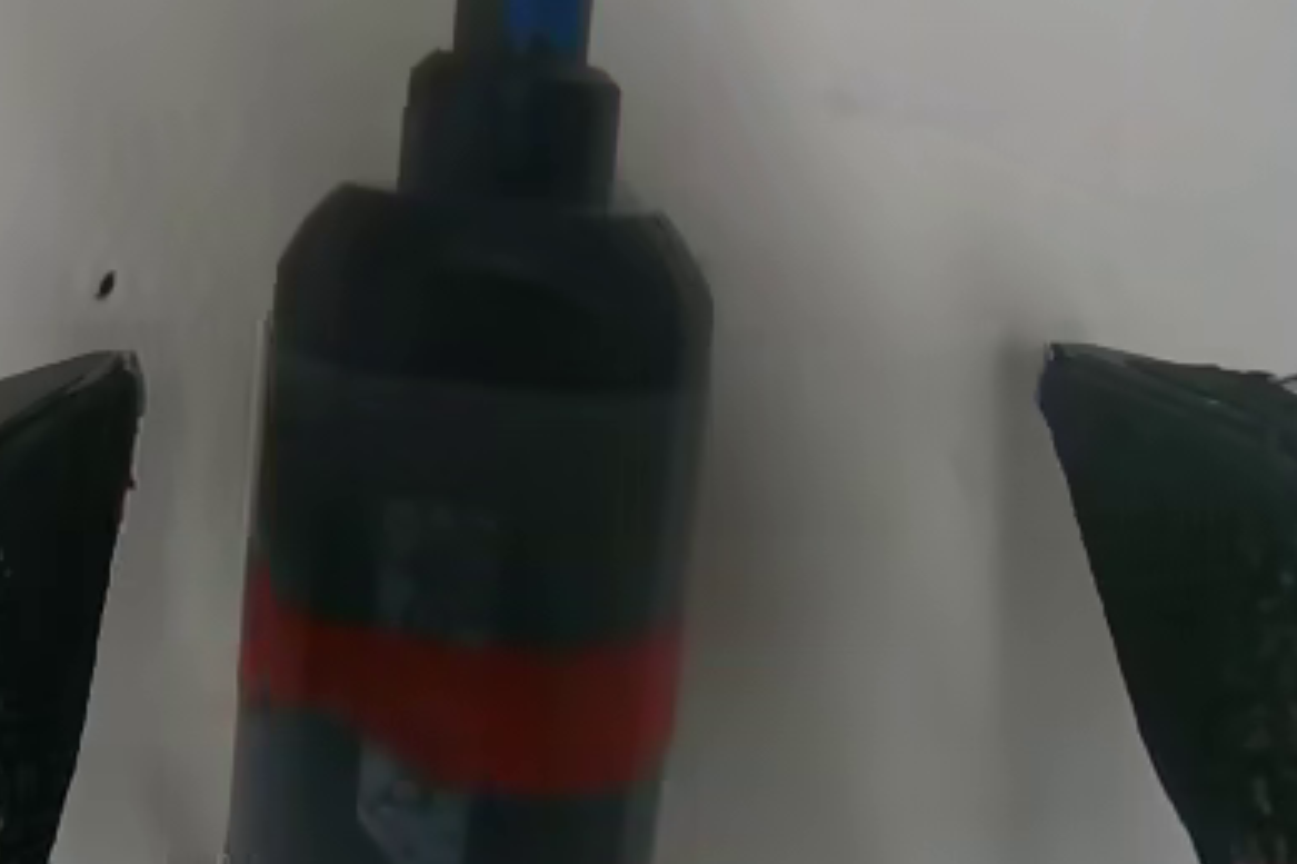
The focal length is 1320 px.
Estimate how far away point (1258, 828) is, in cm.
7.3
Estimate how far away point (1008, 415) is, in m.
0.109
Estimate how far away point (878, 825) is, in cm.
11.2
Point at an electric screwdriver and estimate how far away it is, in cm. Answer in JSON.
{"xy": [468, 588], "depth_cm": 8.5}
